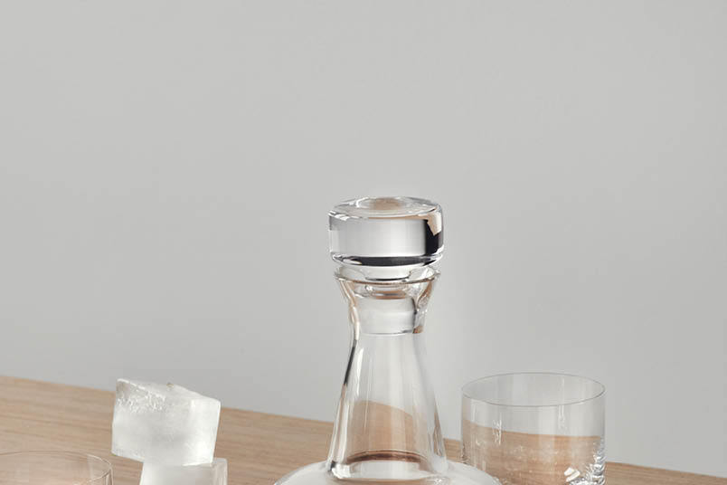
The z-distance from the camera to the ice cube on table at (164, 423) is 132.7 centimeters.
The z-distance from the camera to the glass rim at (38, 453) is 123.1 centimeters.
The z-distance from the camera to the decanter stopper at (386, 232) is 108.4 centimeters.
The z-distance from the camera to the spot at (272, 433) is 162.7 centimeters.
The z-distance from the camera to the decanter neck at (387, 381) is 111.3 centimeters.
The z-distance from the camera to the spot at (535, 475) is 129.9 centimeters.
